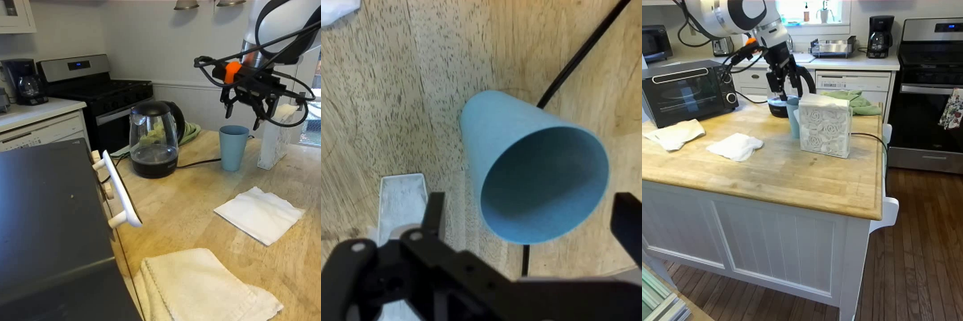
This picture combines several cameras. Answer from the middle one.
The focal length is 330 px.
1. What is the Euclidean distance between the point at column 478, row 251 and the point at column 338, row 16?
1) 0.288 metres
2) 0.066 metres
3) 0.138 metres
1) 0.288 metres
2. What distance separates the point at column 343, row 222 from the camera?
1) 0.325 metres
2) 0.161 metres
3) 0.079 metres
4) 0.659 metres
1) 0.325 metres
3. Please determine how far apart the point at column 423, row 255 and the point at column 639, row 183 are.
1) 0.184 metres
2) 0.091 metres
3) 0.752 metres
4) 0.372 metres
4) 0.372 metres
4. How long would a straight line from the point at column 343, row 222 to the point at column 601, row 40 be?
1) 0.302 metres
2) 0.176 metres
1) 0.302 metres
